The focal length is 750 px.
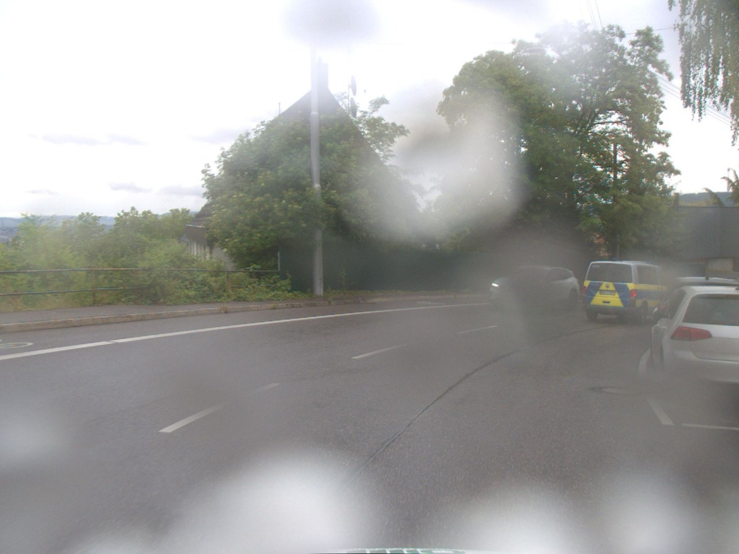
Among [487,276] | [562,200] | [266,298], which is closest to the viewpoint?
[266,298]

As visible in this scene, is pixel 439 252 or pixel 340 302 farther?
pixel 439 252

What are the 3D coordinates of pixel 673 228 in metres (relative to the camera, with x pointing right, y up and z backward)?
(18.74, 2.87, -46.01)

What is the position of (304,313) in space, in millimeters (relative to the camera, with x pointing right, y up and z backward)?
(-1797, -968, -20561)

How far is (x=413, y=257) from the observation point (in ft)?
106

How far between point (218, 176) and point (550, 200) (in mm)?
19963

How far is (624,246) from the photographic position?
45.2 metres

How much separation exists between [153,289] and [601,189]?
28.2 metres

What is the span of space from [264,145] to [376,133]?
4.72m

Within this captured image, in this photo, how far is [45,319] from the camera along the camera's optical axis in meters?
14.5

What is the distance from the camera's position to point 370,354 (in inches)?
514

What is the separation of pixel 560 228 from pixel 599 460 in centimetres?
3569

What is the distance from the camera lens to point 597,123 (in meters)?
42.8

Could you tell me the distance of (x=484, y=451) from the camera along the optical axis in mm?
6465

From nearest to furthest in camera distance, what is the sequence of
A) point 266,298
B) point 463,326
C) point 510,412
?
1. point 510,412
2. point 463,326
3. point 266,298

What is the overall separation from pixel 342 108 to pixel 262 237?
700cm

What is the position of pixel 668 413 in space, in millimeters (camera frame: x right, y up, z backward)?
(3474, -1511, -8679)

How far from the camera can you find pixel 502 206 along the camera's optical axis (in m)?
39.6

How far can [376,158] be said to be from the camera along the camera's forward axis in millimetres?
28430

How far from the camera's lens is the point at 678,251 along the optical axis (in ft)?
152

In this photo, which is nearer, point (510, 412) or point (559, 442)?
point (559, 442)

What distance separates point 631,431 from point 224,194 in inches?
861
